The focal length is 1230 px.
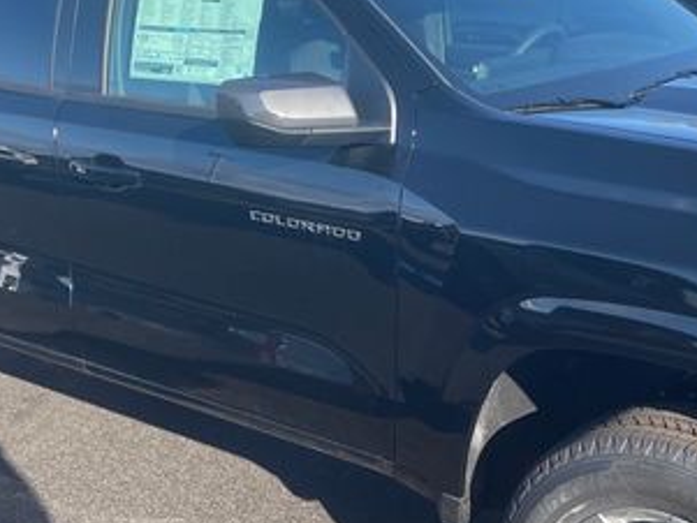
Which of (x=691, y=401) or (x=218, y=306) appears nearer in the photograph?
(x=691, y=401)

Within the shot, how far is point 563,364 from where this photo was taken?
2.76m

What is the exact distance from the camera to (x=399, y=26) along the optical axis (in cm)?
299

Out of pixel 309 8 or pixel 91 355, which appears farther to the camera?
pixel 91 355

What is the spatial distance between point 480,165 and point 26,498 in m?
2.18

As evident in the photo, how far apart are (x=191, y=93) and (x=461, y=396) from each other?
1.17 meters

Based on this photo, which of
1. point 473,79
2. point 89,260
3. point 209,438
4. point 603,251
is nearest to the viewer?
point 603,251

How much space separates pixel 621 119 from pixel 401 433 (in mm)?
915

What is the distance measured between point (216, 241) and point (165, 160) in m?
0.28

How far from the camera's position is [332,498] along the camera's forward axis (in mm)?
4054

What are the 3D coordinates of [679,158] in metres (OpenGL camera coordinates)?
(0.68, 0.21, -2.51)

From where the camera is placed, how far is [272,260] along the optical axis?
10.1ft

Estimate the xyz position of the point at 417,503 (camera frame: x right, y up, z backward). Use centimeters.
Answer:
(23, -80, -402)

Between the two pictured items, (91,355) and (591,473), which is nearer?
(591,473)

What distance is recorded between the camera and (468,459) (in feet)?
9.40

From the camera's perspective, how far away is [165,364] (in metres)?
3.50

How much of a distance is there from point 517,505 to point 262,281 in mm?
865

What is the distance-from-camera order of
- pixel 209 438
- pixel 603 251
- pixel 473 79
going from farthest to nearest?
pixel 209 438, pixel 473 79, pixel 603 251

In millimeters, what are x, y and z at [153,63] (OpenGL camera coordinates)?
(-544, 554, -3459)

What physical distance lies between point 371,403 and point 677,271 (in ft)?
2.99

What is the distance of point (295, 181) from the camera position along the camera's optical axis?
3.00 m

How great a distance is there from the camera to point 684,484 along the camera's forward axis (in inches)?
96.8

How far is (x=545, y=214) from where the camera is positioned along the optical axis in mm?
2591
